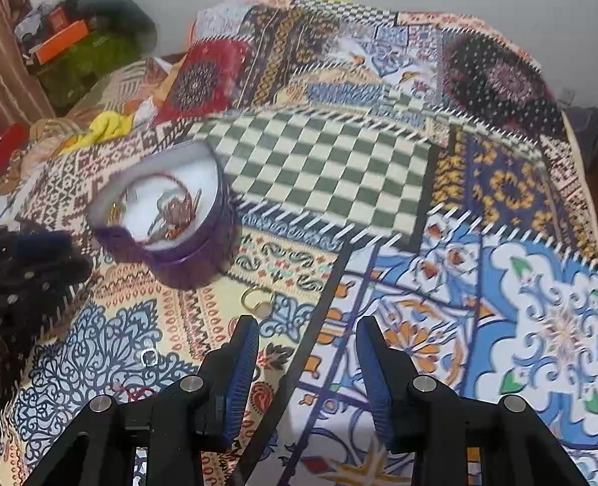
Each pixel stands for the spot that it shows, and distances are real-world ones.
distance from the spot at <192, 120> to the spot at <417, 278>:
9.6 inches
camera-to-spot at <70, 154> distance:
10.9 inches
measured distance the spot at <70, 154> to the spot at <432, 336>:
15.4 inches
the spot at <192, 120> depth (from camera):
10.7 inches
distance from camera to the spot at <417, 278>:
6.5 inches
spatial distance the spot at <192, 25> to the spot at <197, 423>:
29.5 inches
the spot at <432, 336> distance to camera:
5.7 inches
